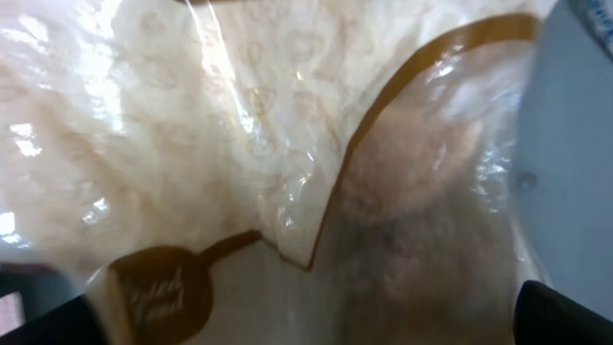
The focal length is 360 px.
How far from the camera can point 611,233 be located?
13.4 centimetres

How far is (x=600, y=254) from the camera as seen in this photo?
135 mm

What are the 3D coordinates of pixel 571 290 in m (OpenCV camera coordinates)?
(0.101, 0.045, 0.136)

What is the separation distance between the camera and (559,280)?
13.7 centimetres

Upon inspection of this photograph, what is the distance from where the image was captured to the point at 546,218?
0.135m

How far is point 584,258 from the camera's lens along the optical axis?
0.445 ft

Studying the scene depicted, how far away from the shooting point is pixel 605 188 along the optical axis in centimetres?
13.4

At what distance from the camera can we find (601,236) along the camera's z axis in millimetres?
135

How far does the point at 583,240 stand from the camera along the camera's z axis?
0.136 metres

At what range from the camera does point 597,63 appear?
13.1 cm
